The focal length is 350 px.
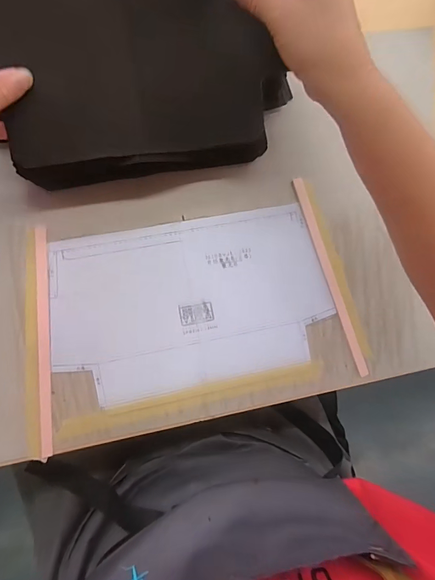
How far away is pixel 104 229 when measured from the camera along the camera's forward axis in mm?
341

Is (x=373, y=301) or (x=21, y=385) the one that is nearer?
(x=21, y=385)

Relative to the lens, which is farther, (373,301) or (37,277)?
(373,301)

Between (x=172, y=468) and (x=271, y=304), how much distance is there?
8.37 inches

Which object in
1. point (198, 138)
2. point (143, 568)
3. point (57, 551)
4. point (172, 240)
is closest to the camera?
point (143, 568)

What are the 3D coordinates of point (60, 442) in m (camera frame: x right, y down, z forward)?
(-0.149, 0.145, 0.330)

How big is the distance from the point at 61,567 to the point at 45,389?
22.9cm

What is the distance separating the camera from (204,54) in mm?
298

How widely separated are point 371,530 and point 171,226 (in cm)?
29.6

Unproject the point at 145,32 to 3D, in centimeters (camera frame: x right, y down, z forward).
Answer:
(-6.0, -21.4, 28.9)

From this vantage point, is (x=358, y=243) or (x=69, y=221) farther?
(x=358, y=243)

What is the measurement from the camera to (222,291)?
354mm

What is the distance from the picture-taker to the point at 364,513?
0.865 feet

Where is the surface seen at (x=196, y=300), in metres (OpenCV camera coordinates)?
(-0.021, 0.010, 0.351)

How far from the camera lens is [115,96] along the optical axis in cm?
29.8

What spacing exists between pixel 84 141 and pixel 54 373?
8.35 inches

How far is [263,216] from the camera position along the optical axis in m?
0.359

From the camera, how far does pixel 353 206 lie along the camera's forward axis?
37.3 centimetres

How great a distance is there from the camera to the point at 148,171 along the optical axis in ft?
1.058

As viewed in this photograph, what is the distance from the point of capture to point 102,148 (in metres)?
0.300

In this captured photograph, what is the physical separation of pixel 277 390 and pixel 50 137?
31.5 cm

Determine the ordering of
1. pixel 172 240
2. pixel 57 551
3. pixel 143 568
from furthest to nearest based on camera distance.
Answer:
pixel 57 551
pixel 172 240
pixel 143 568

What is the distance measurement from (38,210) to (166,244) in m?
0.123
